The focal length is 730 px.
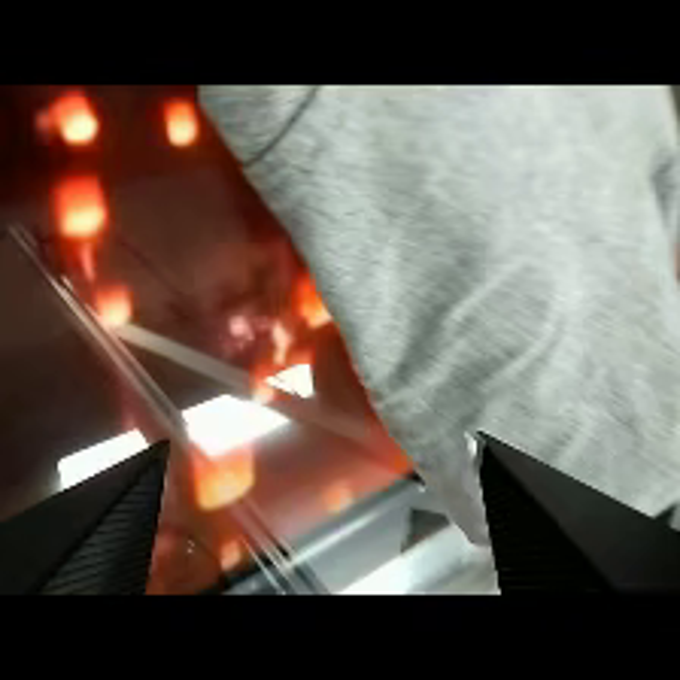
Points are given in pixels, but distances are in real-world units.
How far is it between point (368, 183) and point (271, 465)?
126 millimetres

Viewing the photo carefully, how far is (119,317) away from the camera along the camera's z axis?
0.243m

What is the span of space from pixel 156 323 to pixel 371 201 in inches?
3.72

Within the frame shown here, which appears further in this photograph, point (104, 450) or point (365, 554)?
point (365, 554)

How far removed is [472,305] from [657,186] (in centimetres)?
13.9

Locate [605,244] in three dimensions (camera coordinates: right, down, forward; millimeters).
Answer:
(153, -57, 386)

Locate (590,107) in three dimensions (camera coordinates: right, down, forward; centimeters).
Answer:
(12.3, -11.0, 32.9)

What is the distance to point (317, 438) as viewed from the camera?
325mm

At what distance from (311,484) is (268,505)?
23mm

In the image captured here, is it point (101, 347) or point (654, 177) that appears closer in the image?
point (101, 347)

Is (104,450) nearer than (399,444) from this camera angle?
Yes

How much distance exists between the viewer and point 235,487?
0.309 m

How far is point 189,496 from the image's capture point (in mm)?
297

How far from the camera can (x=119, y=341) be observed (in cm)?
24.7

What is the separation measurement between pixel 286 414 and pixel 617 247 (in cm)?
21.3

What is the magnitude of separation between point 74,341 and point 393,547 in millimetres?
230

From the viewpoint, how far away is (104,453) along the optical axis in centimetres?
26.3

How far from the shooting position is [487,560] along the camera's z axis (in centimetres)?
46.9

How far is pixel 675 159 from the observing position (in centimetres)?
38.6

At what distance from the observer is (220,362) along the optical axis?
0.900ft

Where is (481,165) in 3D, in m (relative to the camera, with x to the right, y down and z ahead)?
(0.069, -0.078, 0.305)
